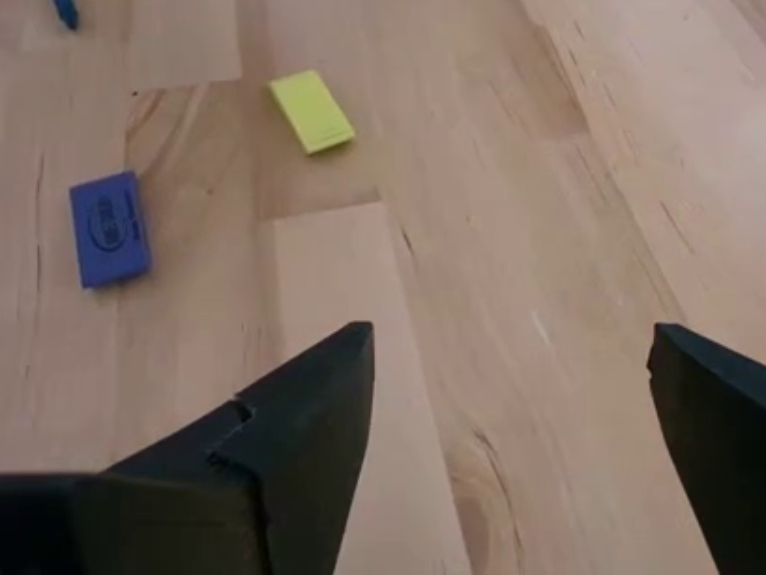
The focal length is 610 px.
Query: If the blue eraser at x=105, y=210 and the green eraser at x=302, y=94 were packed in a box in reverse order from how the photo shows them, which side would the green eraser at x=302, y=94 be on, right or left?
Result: left
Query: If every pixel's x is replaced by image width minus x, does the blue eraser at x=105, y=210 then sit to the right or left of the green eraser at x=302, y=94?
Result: right
